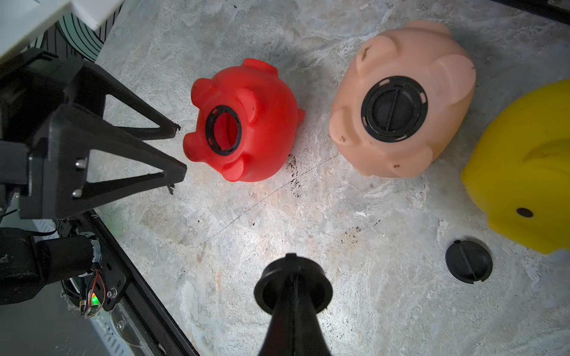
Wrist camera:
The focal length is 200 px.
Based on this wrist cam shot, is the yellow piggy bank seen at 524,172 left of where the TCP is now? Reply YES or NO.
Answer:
NO.
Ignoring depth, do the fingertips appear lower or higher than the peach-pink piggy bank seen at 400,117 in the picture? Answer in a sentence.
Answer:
In the picture, the fingertips appear lower than the peach-pink piggy bank seen at 400,117.
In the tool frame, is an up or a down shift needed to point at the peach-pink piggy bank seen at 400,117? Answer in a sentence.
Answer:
To aim directly at the peach-pink piggy bank seen at 400,117, the end effector must shift, in its own frame, up.
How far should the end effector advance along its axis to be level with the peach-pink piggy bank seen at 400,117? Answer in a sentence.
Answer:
The gripper's remaining advance to be level with the peach-pink piggy bank seen at 400,117 is 0.087 metres.
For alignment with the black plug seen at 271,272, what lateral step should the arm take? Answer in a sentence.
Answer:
The horizontal offset in the image from the tool tip to the black plug seen at 271,272 is 0.009 metres to the left.
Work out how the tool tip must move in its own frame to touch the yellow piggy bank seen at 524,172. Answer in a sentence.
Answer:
In the end effector's own frame, reaching the yellow piggy bank seen at 524,172 takes a move of 0.149 metres to the right, 0.032 metres up and 0.054 metres forward.
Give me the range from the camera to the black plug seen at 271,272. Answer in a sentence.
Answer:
In camera coordinates, the black plug seen at 271,272 has a depth of 0.088 metres.
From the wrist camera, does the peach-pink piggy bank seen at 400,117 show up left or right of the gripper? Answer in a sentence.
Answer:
In this image, the peach-pink piggy bank seen at 400,117 sits on the gripper's right.
